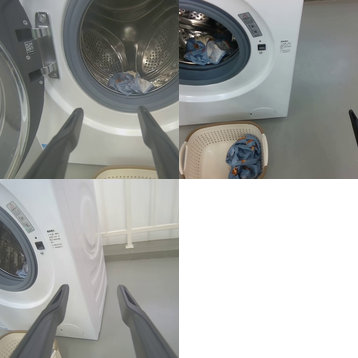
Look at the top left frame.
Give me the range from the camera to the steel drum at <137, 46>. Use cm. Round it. about 60 centimetres
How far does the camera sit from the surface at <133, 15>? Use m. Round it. about 0.54 metres
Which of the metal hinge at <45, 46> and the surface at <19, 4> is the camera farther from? the metal hinge at <45, 46>
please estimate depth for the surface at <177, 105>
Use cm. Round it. about 31 centimetres
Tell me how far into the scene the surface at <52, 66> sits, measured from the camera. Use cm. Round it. about 32 centimetres
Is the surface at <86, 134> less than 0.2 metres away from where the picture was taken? no
